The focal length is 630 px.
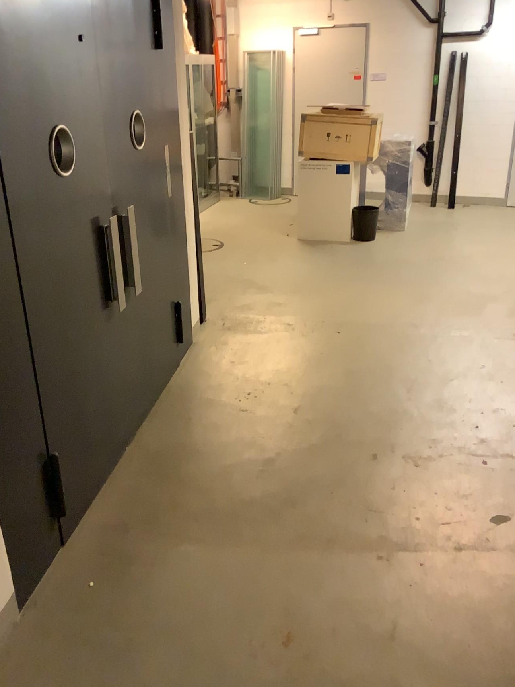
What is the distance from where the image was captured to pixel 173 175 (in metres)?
3.97

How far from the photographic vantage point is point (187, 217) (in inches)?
167

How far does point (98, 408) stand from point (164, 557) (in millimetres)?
771

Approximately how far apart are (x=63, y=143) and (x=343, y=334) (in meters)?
2.77

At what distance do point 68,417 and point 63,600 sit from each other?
695 millimetres

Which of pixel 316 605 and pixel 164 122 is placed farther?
pixel 164 122

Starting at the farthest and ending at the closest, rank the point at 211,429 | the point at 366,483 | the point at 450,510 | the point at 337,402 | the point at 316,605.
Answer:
1. the point at 337,402
2. the point at 211,429
3. the point at 366,483
4. the point at 450,510
5. the point at 316,605

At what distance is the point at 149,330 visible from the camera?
146 inches

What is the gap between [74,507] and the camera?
274 centimetres

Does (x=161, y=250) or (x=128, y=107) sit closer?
(x=128, y=107)

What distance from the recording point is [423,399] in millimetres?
3764

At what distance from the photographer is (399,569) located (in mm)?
2510

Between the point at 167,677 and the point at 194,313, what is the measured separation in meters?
2.70

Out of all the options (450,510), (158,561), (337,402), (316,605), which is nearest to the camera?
(316,605)

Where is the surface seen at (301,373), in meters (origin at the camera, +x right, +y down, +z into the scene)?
(0.28, 0.19, 4.11)

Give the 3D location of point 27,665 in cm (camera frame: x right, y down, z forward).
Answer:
(-77, 107, 213)

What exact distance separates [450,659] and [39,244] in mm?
2026

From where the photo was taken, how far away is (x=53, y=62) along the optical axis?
2327 mm

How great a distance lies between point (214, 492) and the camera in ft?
9.79

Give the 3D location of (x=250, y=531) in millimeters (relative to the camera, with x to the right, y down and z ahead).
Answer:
(-29, 800, 2730)

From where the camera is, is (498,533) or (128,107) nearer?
(498,533)

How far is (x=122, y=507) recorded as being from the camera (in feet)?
9.46

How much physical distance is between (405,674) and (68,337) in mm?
1748
